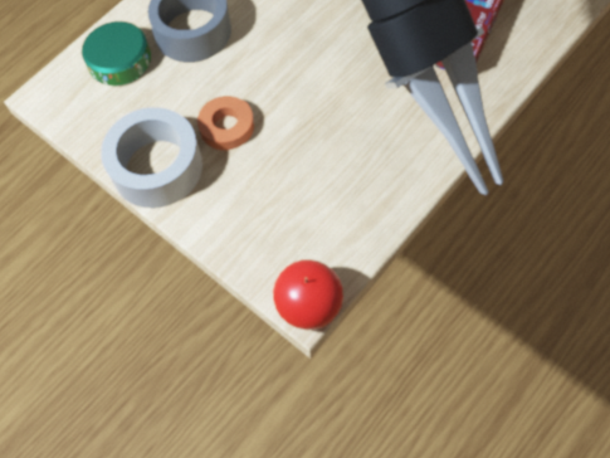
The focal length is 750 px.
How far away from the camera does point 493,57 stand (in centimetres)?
94.7

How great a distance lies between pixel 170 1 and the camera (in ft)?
3.191

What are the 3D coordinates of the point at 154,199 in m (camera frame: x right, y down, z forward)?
(-0.173, -0.034, 0.854)

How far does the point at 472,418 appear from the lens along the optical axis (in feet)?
5.095

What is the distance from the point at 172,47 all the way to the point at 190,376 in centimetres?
86.9

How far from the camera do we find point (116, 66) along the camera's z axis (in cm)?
92.5

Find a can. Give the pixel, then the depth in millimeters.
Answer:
(116, 53), 934 millimeters

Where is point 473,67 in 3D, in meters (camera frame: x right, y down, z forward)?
(0.141, -0.135, 0.635)

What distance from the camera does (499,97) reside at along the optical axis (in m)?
0.920

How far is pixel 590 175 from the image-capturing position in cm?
178.3

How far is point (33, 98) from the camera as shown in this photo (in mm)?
952

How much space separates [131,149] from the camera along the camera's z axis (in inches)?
35.40
